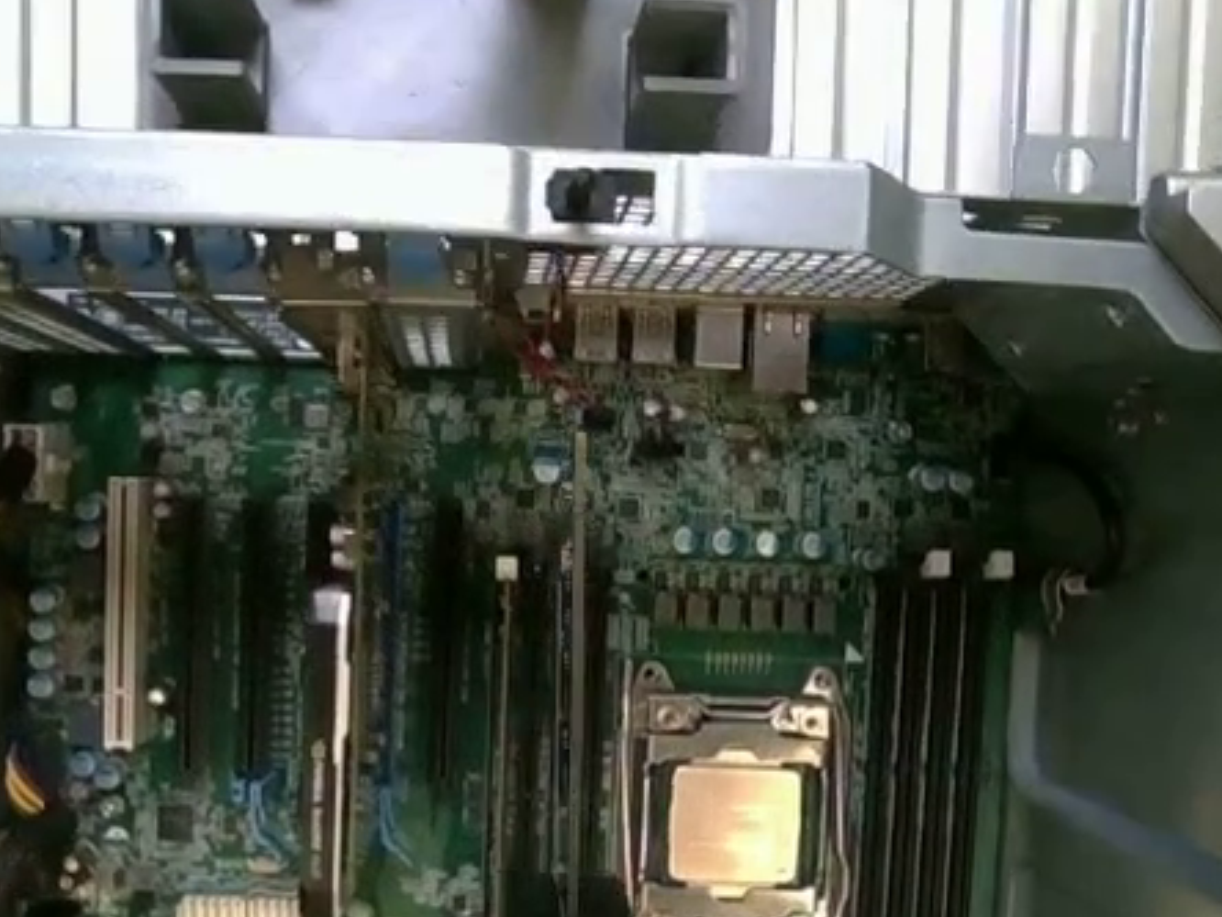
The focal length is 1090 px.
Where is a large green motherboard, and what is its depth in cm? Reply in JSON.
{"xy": [659, 689], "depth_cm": 35.4}
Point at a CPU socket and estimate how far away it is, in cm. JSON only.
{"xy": [733, 855], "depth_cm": 35.2}
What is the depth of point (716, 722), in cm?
35.3
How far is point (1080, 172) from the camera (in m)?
0.215
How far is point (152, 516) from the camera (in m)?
0.346
